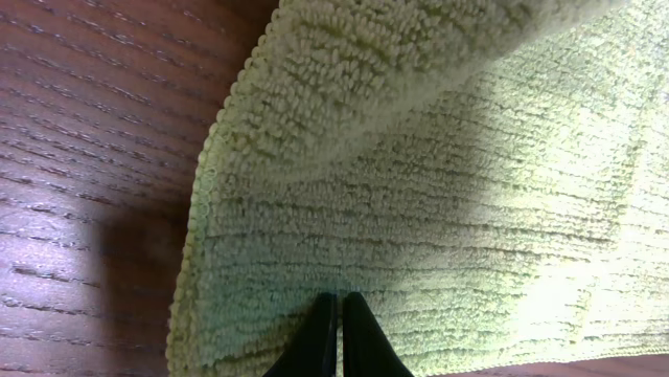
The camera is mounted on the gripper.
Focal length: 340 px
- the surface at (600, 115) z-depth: 11.9 cm.
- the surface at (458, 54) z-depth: 9.1 cm.
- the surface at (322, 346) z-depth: 6.5 cm.
